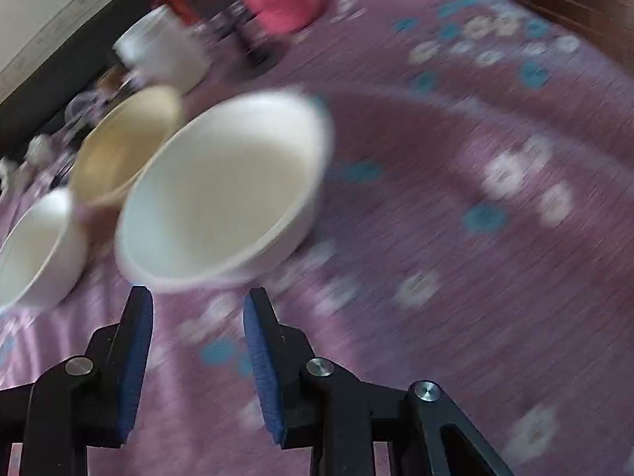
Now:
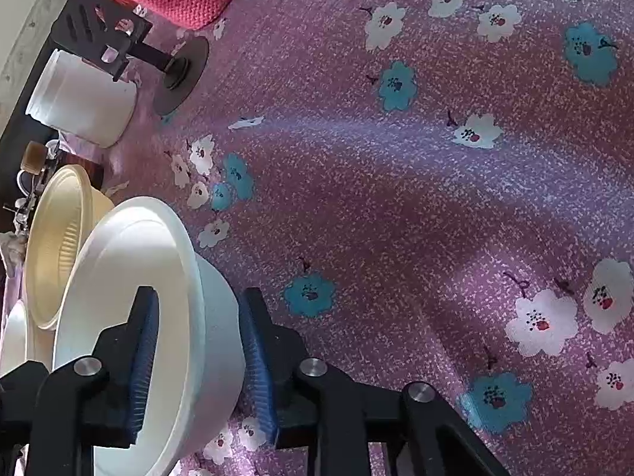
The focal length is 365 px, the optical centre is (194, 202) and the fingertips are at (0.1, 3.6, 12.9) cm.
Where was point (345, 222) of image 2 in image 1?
[391, 133]
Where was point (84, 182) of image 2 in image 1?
[175, 97]
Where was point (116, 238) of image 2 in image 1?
[220, 121]
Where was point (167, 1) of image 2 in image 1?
[271, 4]
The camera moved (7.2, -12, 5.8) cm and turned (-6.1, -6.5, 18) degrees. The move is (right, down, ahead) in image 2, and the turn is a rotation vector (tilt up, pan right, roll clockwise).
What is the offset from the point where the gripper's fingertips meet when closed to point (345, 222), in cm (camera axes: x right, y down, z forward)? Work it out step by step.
Match in image 1: (391, 133)
Lens distortion: too large to triangulate
Depth by eye ≈ 13.9 cm
Right of the camera ≈ 6.1 cm
Down from the camera ≈ 0.8 cm
Offset = (right, down, depth) − fingertips = (6.1, 0.8, 13.9) − (0.1, 3.6, 12.9) = (6.0, -2.8, 1.0) cm
If I closed now, would that point be between the fingertips? no
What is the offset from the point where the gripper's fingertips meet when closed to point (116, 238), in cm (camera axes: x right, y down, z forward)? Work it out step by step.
Match in image 1: (220, 121)
Lens distortion: small
With the camera's turn undone = (220, 121) rotated by (6.1, 6.5, -18) degrees = (229, 68)
Shift in y = 68 − 238 = -170 px
Pixels from centre = 68 − 202 = -134 px
Depth = (focal length × move down − pixels from centre × move ahead) / shift = (365 × (-12) − (-134) × 5.8) / (-170) = (-4380 − (-777.2)) / (-170) = -3602.8 / (-170) = 21.2 cm
Right of the camera = (x − centre x) × depth / focal length = (116 − 194) × 21.2 / 365 = -4.5 cm
Down from the camera = (y − centre y) × depth / focal length = (238 − 202) × 21.2 / 365 = 2.1 cm
Offset = (right, down, depth) − fingertips = (-4.5, 2.1, 21.2) − (0.1, 3.6, 12.9) = (-4.6, -1.5, 8.3) cm
If I closed now, would that point be between the fingertips? no
